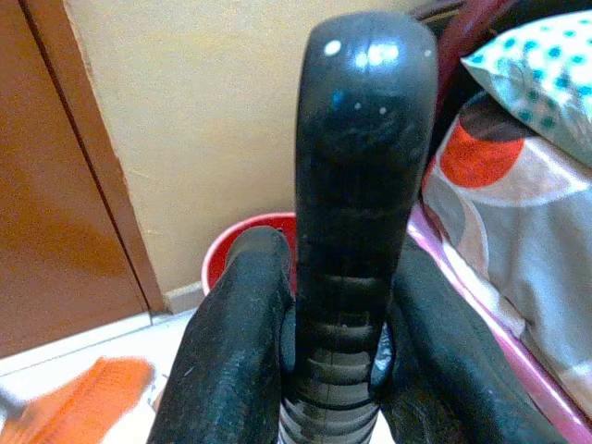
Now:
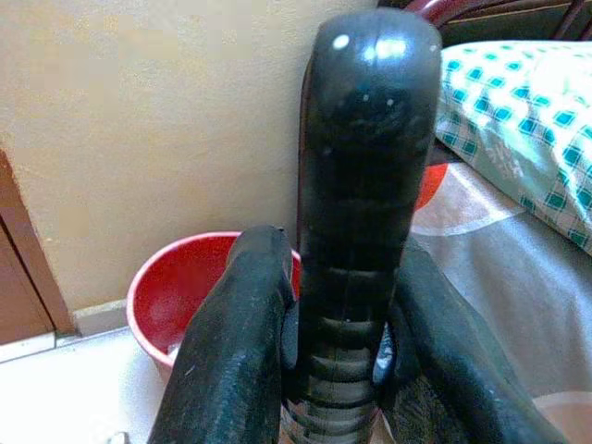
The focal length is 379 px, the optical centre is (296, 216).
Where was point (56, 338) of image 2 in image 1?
[151, 316]
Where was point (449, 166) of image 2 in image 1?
[525, 141]
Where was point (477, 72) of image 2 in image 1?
[556, 50]
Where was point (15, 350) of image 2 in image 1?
[119, 328]
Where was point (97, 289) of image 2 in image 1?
[185, 273]
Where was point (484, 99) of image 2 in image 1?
[564, 76]
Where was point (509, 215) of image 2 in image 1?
[591, 184]
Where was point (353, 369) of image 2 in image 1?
on the gripper
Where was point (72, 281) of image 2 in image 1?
[165, 266]
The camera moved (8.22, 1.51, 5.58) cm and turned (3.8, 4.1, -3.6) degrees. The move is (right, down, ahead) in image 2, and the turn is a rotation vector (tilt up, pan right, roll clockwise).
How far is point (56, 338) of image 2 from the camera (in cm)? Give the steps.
Same point in image 1: (151, 316)
Lens distortion: small
Without the rotation = (151, 316) rotated by (-3.8, -4.1, 3.6) degrees = (109, 336)
Shift in x = 109 − 56 = 53 px
Pixels from centre = 109 − 296 = -187 px
Depth = (focal length × move right − pixels from centre × move ahead) / shift = (379 × 8.22 − (-187) × 5.58) / 53 = (3115.38 − (-1043.46)) / 53 = 4158.84 / 53 = 78.5 cm
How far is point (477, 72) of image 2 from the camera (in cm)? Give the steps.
Same point in image 1: (556, 50)
Lens distortion: small
Without the rotation = (556, 50) rotated by (-3.8, -4.1, 3.6) degrees = (521, 100)
Shift in x = 521 − 477 = 44 px
Pixels from centre = 521 − 296 = 225 px
Depth = (focal length × move right − pixels from centre × move ahead) / shift = (379 × 8.22 − 225 × 5.58) / 44 = (3115.38 − 1255.5) / 44 = 1859.88 / 44 = 42.3 cm
